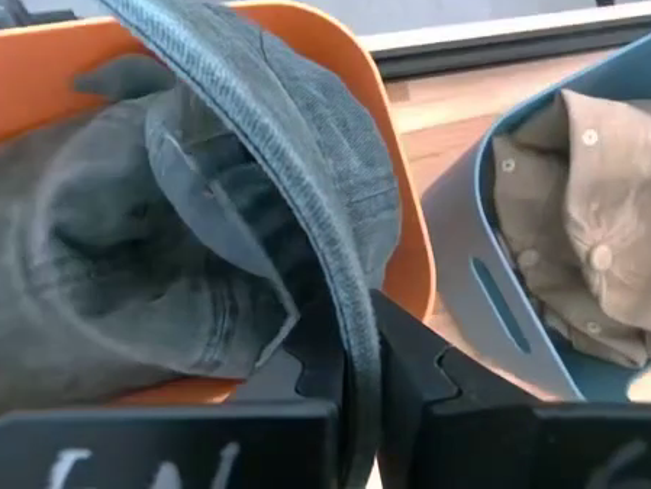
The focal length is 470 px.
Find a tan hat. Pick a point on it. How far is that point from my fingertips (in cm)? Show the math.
Where the fingertips would meet: pixel (353, 314), depth ~ 11.0 cm
Tan hat: pixel (632, 225), depth ~ 28.6 cm
Forward = object depth - fingertip depth = 28.6 - 11.0 = 17.6 cm
Right of the fingertips ~ 18.9 cm
Down from the fingertips ~ -2.3 cm
Total distance = sqrt(forward**2 + right**2 + down**2) = sqrt(17.6**2 + 18.9**2 + (-2.3)**2) = 25.9 cm
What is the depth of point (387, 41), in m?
0.367
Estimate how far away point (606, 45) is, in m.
0.424
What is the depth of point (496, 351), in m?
0.304
